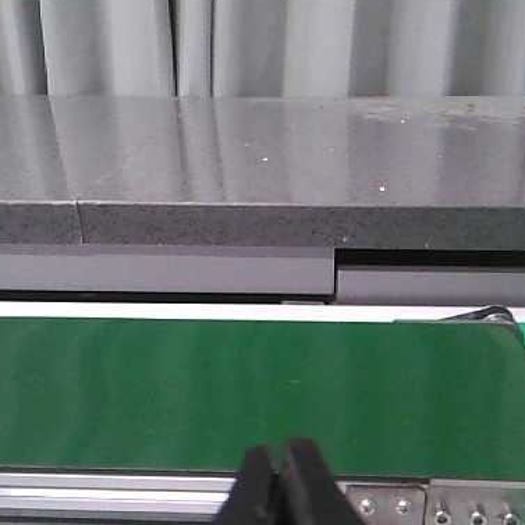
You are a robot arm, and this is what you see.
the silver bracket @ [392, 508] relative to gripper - right: 0.05 m, down: 0.12 m and forward: 0.15 m
